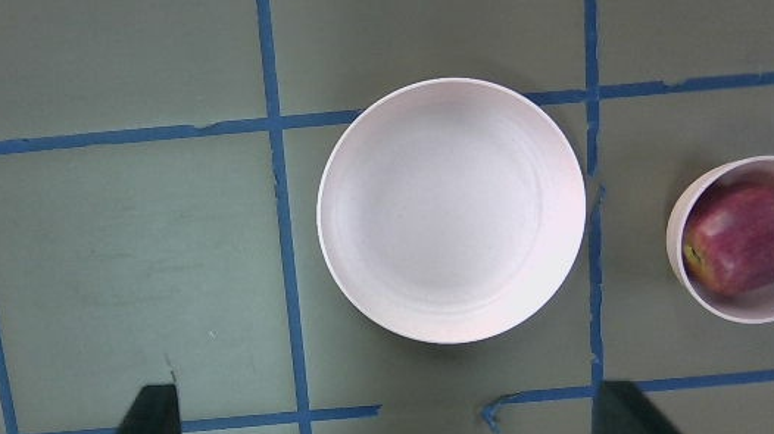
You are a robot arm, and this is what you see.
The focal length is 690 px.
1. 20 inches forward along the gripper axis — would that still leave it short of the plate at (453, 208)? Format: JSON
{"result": false}
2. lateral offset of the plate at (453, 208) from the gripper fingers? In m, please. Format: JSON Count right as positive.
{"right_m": 0.070}
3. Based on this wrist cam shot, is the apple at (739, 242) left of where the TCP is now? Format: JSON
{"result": false}
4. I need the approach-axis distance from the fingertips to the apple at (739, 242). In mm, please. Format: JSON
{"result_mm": 315}
